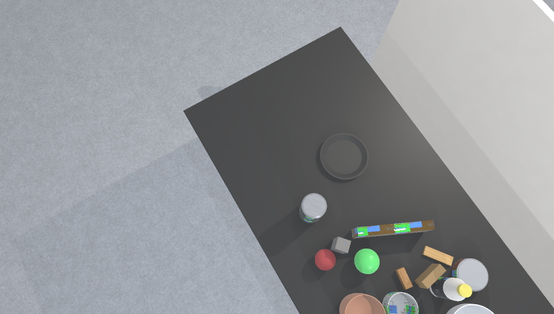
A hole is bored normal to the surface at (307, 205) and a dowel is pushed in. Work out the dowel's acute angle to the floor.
about 90 deg
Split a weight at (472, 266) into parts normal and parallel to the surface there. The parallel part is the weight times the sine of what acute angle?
about 0 deg
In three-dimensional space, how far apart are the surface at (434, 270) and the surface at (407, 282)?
about 8.0 cm
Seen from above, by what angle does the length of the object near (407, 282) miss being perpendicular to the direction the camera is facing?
about 69 deg
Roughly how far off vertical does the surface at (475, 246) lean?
about 90 deg
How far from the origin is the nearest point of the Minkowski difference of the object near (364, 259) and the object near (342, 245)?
about 2.9 cm
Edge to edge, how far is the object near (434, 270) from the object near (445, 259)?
about 1.4 cm
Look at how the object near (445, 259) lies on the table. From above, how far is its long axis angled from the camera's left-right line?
about 23 deg
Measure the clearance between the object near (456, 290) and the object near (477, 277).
about 1.8 cm
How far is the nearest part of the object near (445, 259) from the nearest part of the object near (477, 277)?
about 0.7 cm
